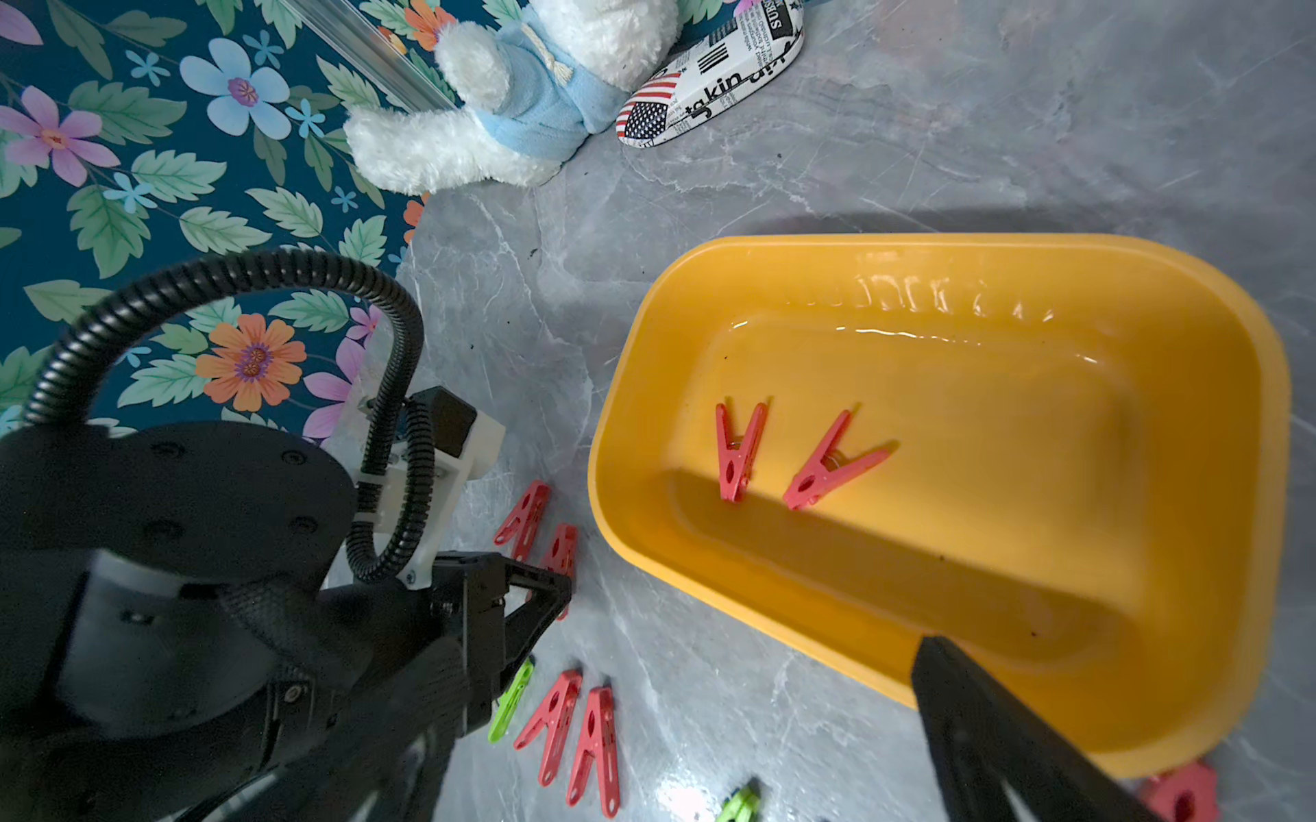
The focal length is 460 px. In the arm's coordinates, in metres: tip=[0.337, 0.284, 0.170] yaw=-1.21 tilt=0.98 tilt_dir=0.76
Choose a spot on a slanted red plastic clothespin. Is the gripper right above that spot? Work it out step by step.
Slanted red plastic clothespin: pixel (819, 476)
Spot straight below the gripper: (803, 644)
Gap right in the picture ≈ 0.001 m
Gap up in the picture ≈ 0.071 m
Picture right, in the arm's axes = (cos(yaw), sin(yaw)) = (cos(-1.21), sin(-1.21)) = (0.353, -0.936)
Picture up, in the arm's axes = (-sin(yaw), cos(yaw)) = (0.936, 0.353)
Move = gap right · picture right + gap up · picture up = 0.001 · (0.353, -0.936) + 0.071 · (0.936, 0.353) = (0.067, 0.024) m
New position = tip + move = (0.337, 0.284) + (0.067, 0.024) = (0.404, 0.308) m
Length of the move = √(0.067² + 0.024²) = 0.071 m
Lined up (within 0.02 m)? 0.071 ≥ 0.02, so no
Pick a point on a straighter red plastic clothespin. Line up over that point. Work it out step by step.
Straighter red plastic clothespin: pixel (738, 453)
Spot straight below the gripper: (803, 644)
Gap right in the picture ≈ -0.041 m
Gap up in the picture ≈ 0.088 m
Picture right, in the arm's axes = (cos(yaw), sin(yaw)) = (cos(-1.21), sin(-1.21)) = (0.353, -0.936)
Picture up, in the arm's axes = (-sin(yaw), cos(yaw)) = (0.936, 0.353)
Move = gap right · picture right + gap up · picture up = -0.041 · (0.353, -0.936) + 0.088 · (0.936, 0.353) = (0.068, 0.069) m
New position = tip + move = (0.337, 0.284) + (0.068, 0.069) = (0.405, 0.353) m
Length of the move = √(0.068² + 0.069²) = 0.097 m
Lined up before the move (within 0.02 m)? 0.097 ≥ 0.02, so no
